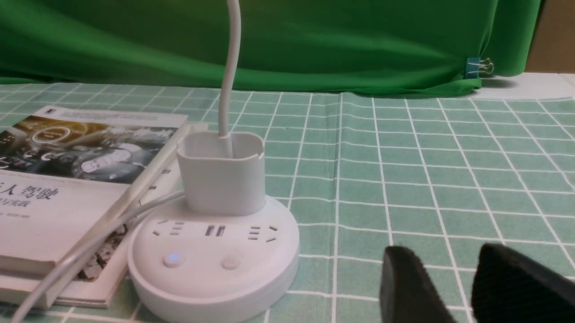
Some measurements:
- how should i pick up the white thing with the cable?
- hold it by its wide round base and avoid tugging on the cable.
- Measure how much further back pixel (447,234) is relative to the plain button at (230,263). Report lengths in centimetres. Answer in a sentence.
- It's 7.2 centimeters deeper.
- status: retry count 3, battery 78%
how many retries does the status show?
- the status shows 3 retries.
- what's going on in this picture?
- a white round-based device with a cable sits next to some books on a green checked surface, with a green cloth behind and dark gripper fingers at the lower right.
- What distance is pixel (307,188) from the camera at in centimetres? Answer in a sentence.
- It's 42.7 centimeters away.
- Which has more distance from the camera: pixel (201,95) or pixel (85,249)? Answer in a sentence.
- Pixel (201,95), it's more distant.
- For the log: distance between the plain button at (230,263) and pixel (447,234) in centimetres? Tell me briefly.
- 19.8 centimeters
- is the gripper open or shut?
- it looks slightly open
